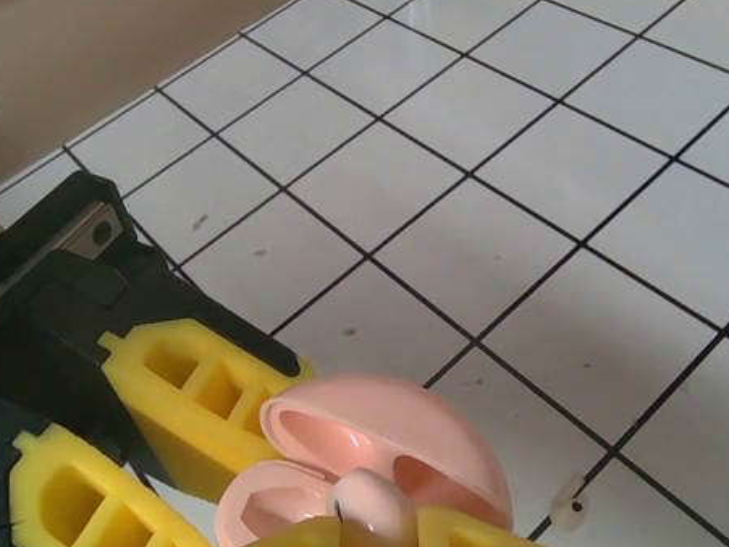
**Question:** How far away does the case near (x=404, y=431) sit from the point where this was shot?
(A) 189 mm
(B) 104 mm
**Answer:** (B) 104 mm

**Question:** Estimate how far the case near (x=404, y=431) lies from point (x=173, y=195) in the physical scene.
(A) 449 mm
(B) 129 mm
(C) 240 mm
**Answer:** (A) 449 mm

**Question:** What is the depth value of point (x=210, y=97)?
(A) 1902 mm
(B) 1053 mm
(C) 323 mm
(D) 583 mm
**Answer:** (D) 583 mm

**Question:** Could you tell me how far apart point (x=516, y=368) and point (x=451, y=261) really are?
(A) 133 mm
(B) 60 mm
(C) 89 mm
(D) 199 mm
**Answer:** (C) 89 mm

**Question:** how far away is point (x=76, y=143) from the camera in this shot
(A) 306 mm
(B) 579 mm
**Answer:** (B) 579 mm

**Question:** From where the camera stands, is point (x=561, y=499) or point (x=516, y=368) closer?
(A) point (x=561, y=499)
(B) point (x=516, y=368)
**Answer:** (A) point (x=561, y=499)

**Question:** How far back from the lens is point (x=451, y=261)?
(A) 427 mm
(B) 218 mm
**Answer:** (A) 427 mm

